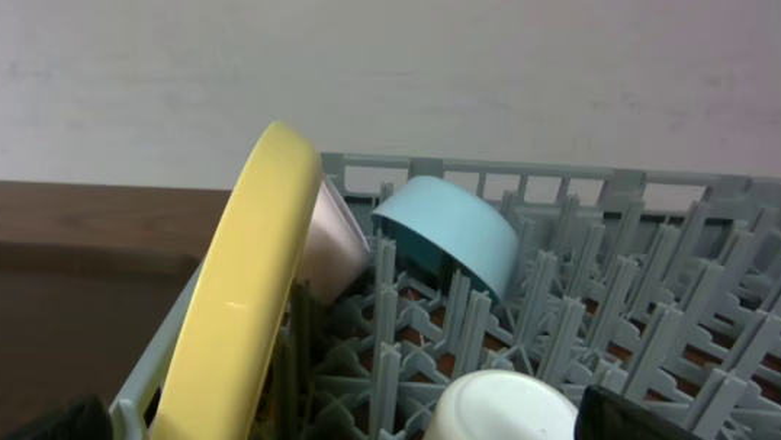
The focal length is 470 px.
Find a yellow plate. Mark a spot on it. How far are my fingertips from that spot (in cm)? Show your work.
Where the fingertips would meet: at (332, 430), depth ≈ 9.5 cm
Yellow plate: at (219, 360), depth ≈ 12.9 cm
Ahead = object depth - fingertip depth = 12.9 - 9.5 = 3.4 cm
Right of the fingertips ≈ -3.1 cm
Down from the fingertips ≈ -0.7 cm
Total distance = √(ahead² + right² + down²) = √(3.4² + (-3.1)² + (-0.7)²) = 4.7 cm
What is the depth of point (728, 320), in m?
0.384
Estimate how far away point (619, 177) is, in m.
0.442
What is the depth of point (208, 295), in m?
0.132
